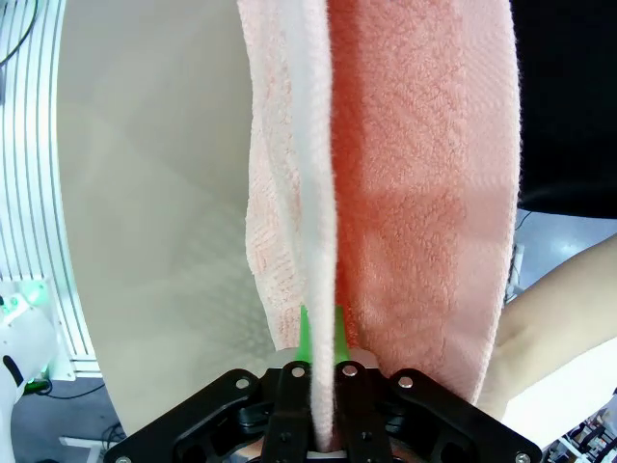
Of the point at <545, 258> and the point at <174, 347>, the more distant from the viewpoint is the point at <545, 258>.
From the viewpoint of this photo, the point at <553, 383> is 819 mm away.
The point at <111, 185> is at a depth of 434 mm.
